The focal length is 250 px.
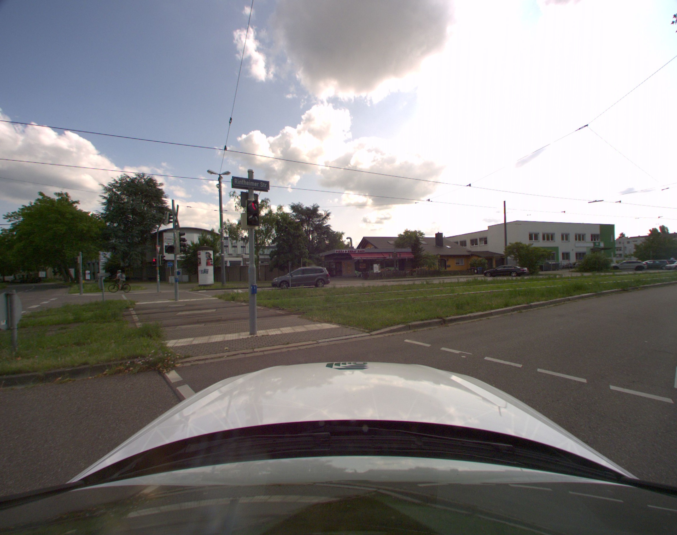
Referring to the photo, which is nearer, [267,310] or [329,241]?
[267,310]

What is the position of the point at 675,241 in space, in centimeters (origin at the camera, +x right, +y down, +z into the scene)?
(7055, -510, 5379)

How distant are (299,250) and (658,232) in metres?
80.2

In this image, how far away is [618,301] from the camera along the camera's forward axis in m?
9.02

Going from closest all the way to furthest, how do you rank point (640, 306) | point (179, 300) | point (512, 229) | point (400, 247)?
point (640, 306), point (179, 300), point (400, 247), point (512, 229)

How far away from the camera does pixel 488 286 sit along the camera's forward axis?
50.6ft

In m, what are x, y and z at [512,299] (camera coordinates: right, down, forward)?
(5.90, 1.15, 8.86)

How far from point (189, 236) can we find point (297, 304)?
4448cm

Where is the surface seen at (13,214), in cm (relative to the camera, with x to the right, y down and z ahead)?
(-6140, -946, 4711)

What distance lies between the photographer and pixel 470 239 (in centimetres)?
5740

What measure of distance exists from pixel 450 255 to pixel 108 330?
149 feet

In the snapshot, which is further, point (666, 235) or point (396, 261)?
point (666, 235)

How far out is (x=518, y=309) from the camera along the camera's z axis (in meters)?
7.78

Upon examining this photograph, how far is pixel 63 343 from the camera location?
5.07 m

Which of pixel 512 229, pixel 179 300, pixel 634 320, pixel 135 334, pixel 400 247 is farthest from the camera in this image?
pixel 512 229

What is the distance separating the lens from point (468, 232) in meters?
58.0

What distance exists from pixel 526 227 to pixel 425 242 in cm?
1865

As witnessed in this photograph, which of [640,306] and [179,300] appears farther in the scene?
[179,300]

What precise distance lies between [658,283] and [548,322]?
13.8 m

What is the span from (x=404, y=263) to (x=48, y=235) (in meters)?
46.9

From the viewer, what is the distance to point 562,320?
634 cm

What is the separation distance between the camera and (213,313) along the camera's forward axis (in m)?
9.03

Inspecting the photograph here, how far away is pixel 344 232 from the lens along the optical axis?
7661 cm
